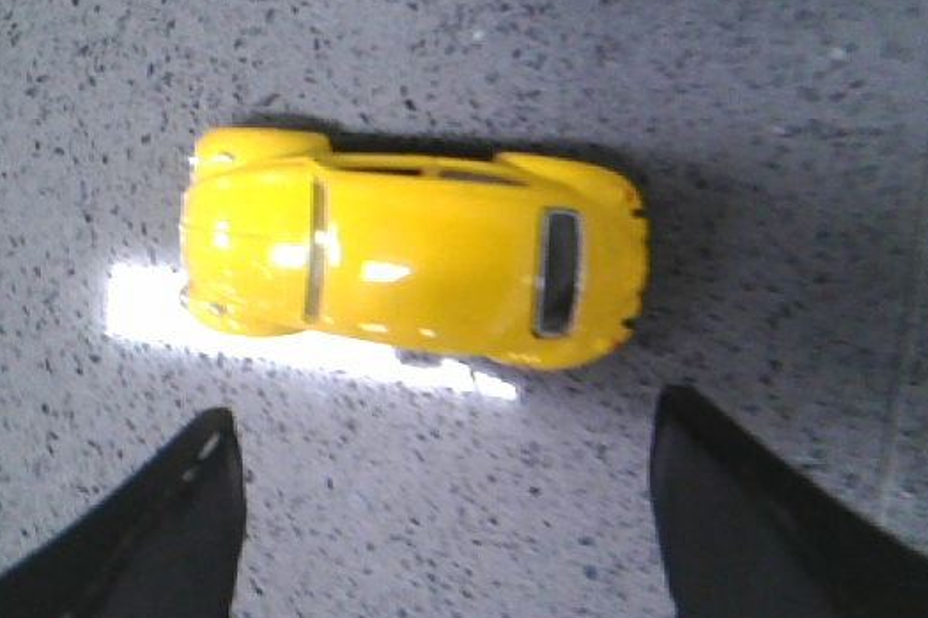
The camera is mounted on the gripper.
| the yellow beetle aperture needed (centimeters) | 4.0 |
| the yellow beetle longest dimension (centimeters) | 10.2 |
